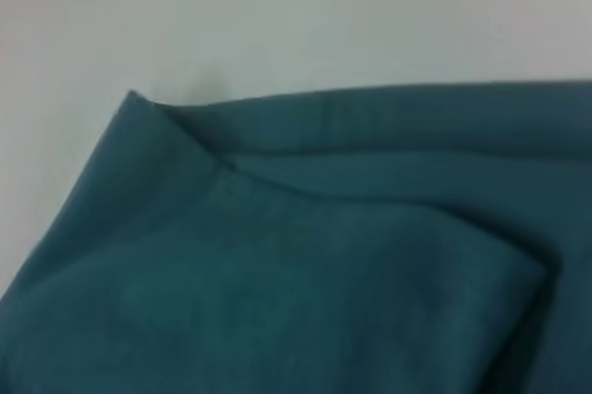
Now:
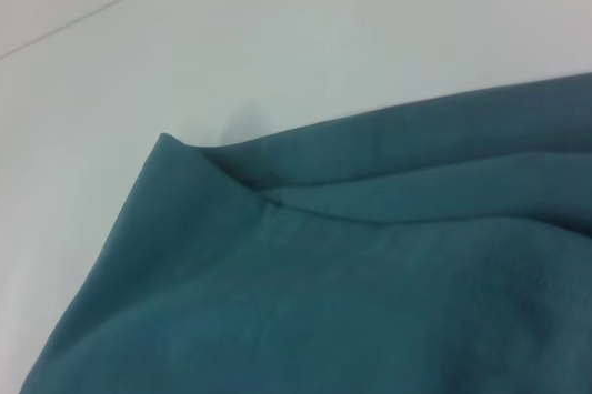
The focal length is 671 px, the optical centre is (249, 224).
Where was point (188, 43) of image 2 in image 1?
out of view
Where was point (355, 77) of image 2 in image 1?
[312, 56]
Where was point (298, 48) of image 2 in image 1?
[263, 20]
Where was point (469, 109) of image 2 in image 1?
[406, 101]
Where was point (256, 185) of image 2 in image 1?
[214, 147]
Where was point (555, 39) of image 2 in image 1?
[486, 47]
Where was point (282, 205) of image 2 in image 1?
[236, 169]
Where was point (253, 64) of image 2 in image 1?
[220, 30]
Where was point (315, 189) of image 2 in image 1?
[267, 157]
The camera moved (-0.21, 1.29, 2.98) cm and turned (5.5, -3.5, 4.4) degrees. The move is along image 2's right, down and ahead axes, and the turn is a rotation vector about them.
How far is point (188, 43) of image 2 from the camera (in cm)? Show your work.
In image 1: out of view, so can't triangulate
Depth by eye ≈ 40.4 cm
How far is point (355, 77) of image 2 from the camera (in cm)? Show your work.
In image 1: (312, 56)
Lens distortion: small
Corrected for the turn = (312, 56) rotated by (-5.5, 3.5, -4.4) degrees = (341, 116)
Disparity in y = 116 − 77 = 39 px
Pixels from centre = 116 − 224 = -108 px
Depth = (focal length × move down − pixels from centre × move ahead) ÷ disparity = (671 × 1.29 − (-108) × 2.98) ÷ 39 = (865.59 − (-321.84)) ÷ 39 = 1187.43 ÷ 39 = 30.4 cm
